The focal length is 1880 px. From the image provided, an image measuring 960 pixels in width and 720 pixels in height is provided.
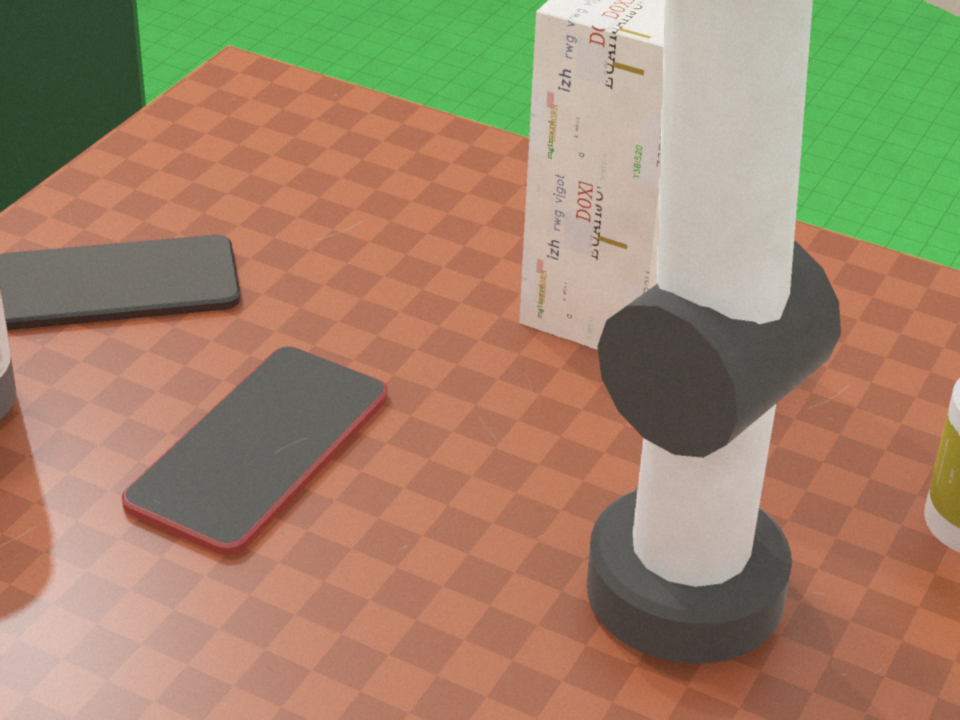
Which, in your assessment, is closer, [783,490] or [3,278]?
[783,490]

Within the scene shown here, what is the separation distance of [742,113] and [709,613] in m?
0.25

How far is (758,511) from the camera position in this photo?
36.42 inches

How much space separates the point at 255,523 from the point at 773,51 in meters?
0.38

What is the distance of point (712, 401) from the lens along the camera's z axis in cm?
79.1

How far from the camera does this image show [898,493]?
99.1cm

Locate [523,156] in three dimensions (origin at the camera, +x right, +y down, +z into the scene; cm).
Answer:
(2.9, -13.4, 123.9)

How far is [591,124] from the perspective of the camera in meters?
0.99

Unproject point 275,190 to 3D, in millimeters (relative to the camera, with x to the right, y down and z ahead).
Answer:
(-130, -108, 1198)

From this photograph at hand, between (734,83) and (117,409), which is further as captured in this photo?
(117,409)

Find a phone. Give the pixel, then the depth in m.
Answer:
[255, 450], 0.989 m

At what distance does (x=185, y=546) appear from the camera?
94.3 cm

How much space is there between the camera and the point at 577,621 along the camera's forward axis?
91.1 cm

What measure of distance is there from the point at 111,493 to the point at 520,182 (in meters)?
0.37

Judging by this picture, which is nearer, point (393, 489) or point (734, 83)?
point (734, 83)

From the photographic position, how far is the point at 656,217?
1008 millimetres

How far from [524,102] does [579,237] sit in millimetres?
2103

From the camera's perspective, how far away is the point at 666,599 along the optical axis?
0.88 m
